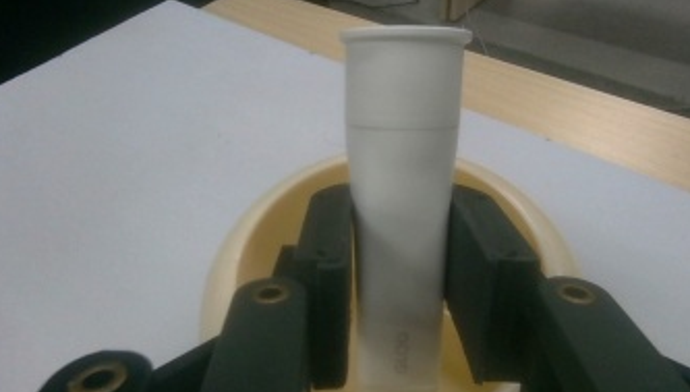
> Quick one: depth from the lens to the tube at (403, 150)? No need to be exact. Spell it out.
eight centimetres
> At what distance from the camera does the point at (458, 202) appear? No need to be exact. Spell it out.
nine centimetres
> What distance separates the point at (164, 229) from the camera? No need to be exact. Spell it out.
twenty-six centimetres
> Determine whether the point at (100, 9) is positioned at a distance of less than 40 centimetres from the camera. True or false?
false
